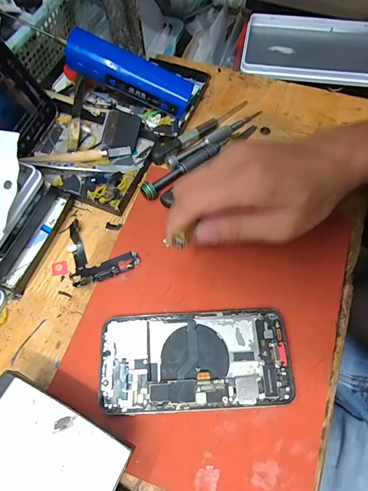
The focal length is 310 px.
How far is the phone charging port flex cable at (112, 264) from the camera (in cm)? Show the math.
Edge pixels: (70, 252), (137, 253)
Physical span ~ 6.1 cm
Apparent span = sqrt((137 - 70)**2 + (253 - 252)**2) = 67 px
Distance from the camera = focal length * physical span / apparent span = 310 * 6.1 / 67 = 28.2 cm
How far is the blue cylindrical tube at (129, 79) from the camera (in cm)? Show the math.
Edge pixels: (65, 44), (188, 102)
Physical span ~ 14.1 cm
Apparent span = sqrt((188 - 65)**2 + (102 - 44)**2) = 136 px
Distance from the camera = focal length * physical span / apparent span = 310 * 14.1 / 136 = 32.1 cm
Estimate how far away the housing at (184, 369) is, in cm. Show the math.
Edge pixels: (100, 370), (290, 357)
Physical span ~ 15.1 cm
Apparent span = sqrt((290 - 100)**2 + (370 - 357)**2) = 190 px
Distance from the camera = focal length * physical span / apparent span = 310 * 15.1 / 190 = 24.6 cm
